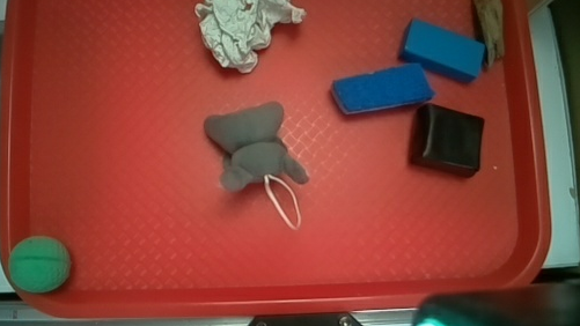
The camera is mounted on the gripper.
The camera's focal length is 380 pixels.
If the robot picked up the green knitted ball, would it need to carry it left or right to reach the small brown scrap?
=> right
Which way along the image's horizontal axis does the green knitted ball need to go to meet the red textured plastic tray at 131,167? Reply with left or right.
=> right
Using the crumpled white paper wad as the anchor, say whether the red textured plastic tray at 131,167 is right or left of it in the image.
=> left
